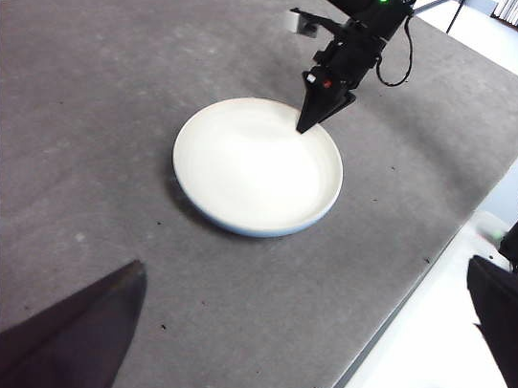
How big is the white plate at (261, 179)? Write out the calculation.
Physical span ≈ 21.6 cm
Edge pixels: (174, 167), (342, 167)
Span in the image = 342 - 174 = 168 px
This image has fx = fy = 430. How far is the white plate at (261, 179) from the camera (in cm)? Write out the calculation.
Distance from the camera = focal length · physical span / span in the image = 430 · 21.6 / 168 = 55.3 cm
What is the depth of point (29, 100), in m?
0.580
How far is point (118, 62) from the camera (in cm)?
67.9
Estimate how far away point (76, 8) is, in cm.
75.2
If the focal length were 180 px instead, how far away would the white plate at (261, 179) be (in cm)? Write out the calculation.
Distance from the camera = focal length · physical span / span in the image = 180 · 21.6 / 168 = 23.1 cm
